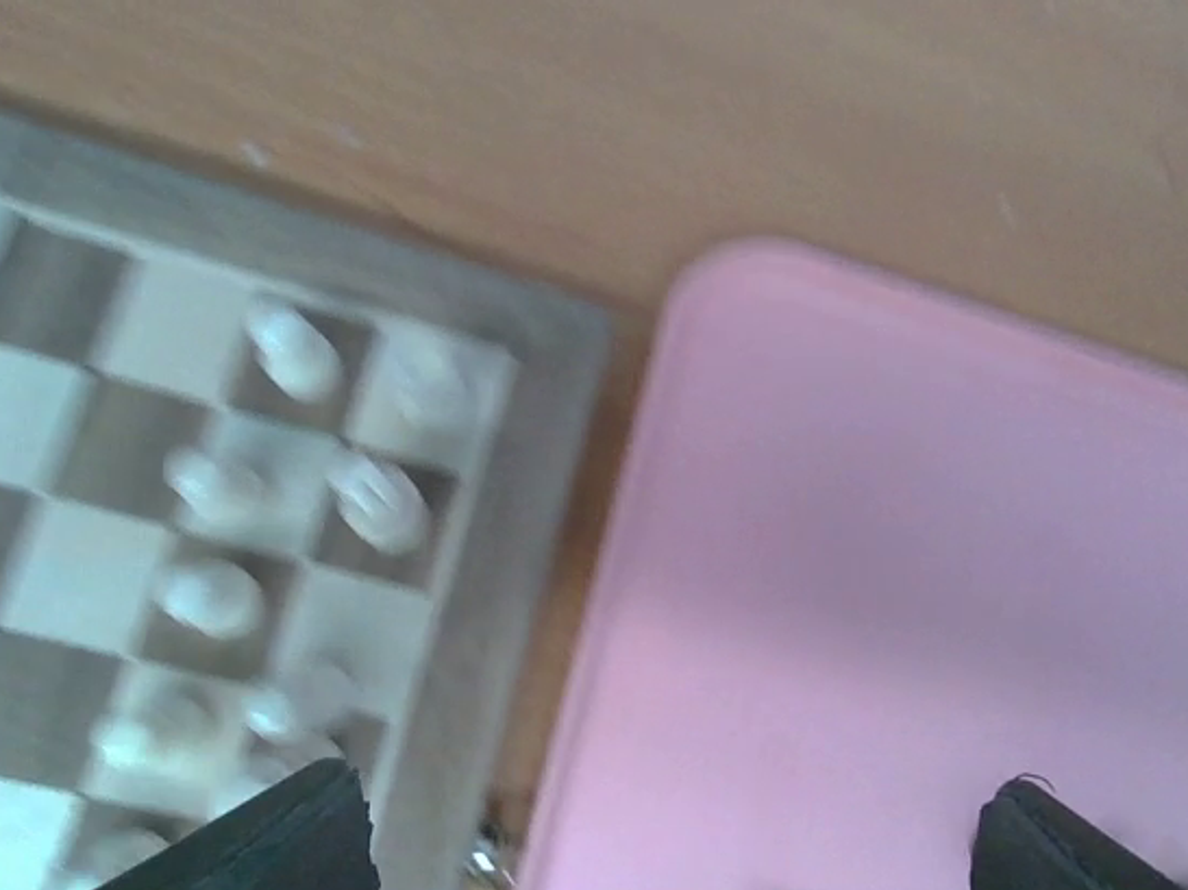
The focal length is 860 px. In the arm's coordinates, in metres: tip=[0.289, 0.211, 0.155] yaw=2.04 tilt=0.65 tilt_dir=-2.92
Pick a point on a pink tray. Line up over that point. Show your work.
Pink tray: at (936, 549)
Spot straight below the gripper: (587, 738)
Offset right in the picture ≈ 0.104 m
Offset up in the picture ≈ 0.055 m
Picture right, in the arm's axes = (cos(yaw), sin(yaw)) = (cos(2.04), sin(2.04)) = (-0.452, 0.892)
Picture up, in the arm's axes = (-sin(yaw), cos(yaw)) = (-0.892, -0.452)
Move = offset right · picture right + offset up · picture up = 0.104 · (-0.452, 0.892) + 0.055 · (-0.892, -0.452) = (-0.096, 0.068) m
New position = tip + move = (0.289, 0.211) + (-0.096, 0.068) = (0.193, 0.279) m
Length of the move = √((-0.096)² + 0.068²) = 0.118 m
Lined up before the move (within 0.02 m)? 0.118 ≥ 0.02, so no
